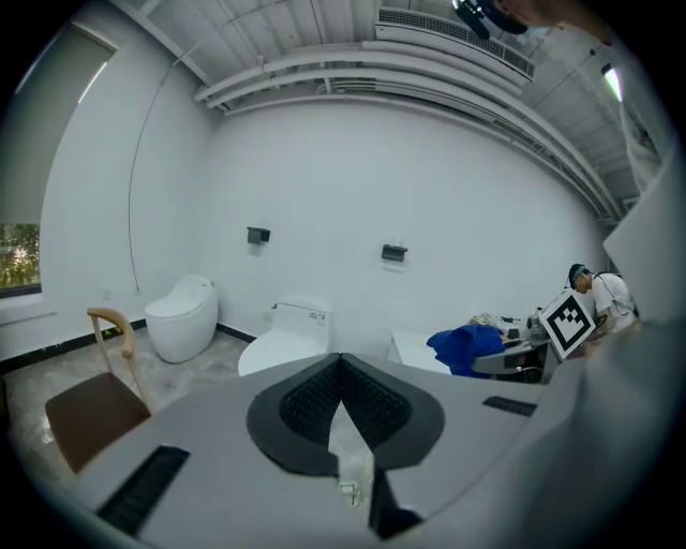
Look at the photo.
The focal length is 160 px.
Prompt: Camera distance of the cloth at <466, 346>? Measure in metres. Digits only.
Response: 0.200

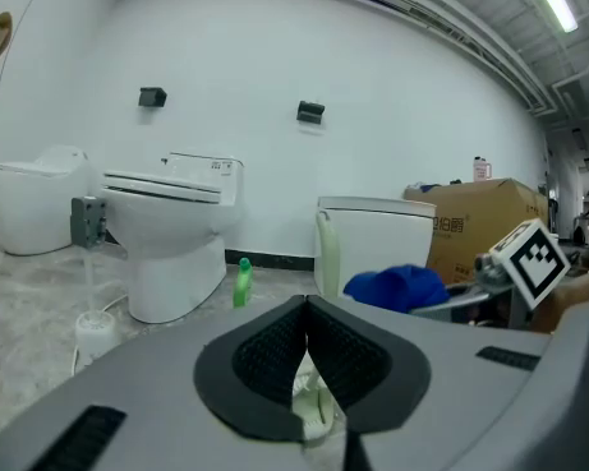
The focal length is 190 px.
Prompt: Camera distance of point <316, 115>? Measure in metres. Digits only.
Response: 1.114

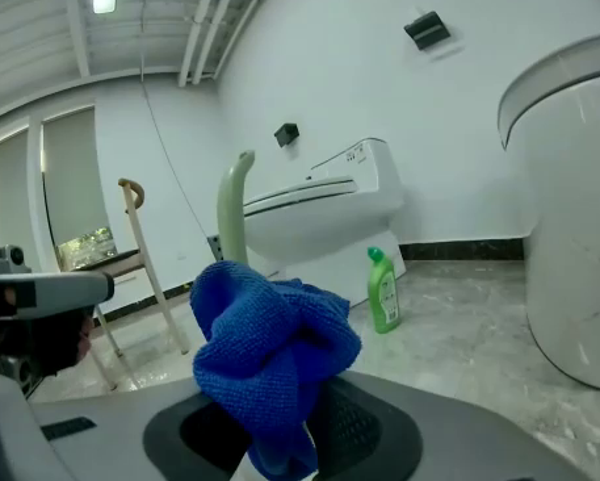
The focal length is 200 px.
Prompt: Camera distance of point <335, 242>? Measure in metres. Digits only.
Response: 0.685

